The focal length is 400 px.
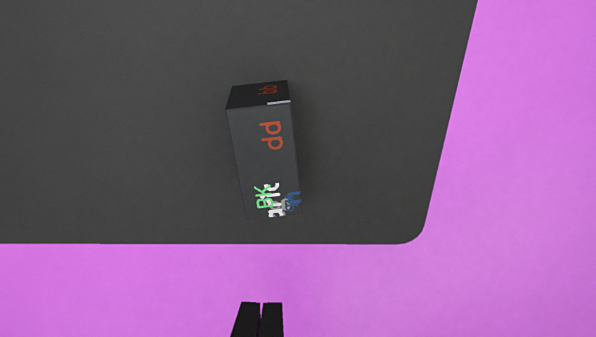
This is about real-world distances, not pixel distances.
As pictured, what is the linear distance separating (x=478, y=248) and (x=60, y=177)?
29.2 centimetres

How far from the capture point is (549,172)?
0.884 feet

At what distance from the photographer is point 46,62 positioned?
0.216 metres

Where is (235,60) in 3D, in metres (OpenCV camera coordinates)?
(-0.035, -0.060, 0.222)

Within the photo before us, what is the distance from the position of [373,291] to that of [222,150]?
16.3cm

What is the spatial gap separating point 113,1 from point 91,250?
167 millimetres

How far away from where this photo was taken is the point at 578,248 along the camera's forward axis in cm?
30.2

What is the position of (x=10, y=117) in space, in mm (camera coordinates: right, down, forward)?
(-165, -29, 229)

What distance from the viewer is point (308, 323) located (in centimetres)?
32.1

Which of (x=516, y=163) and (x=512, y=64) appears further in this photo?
(x=516, y=163)

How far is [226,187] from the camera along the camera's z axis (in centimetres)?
25.9

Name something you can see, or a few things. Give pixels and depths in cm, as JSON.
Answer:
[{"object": "box", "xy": [264, 149], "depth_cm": 20.1}]

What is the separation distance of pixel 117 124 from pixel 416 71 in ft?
0.585

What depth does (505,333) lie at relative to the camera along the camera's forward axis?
341 millimetres

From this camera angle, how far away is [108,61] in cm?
21.8

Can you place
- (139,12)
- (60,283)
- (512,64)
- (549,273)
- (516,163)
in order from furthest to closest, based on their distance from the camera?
(549,273) → (60,283) → (516,163) → (512,64) → (139,12)

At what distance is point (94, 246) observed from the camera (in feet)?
0.897

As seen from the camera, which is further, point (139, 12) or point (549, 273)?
point (549, 273)
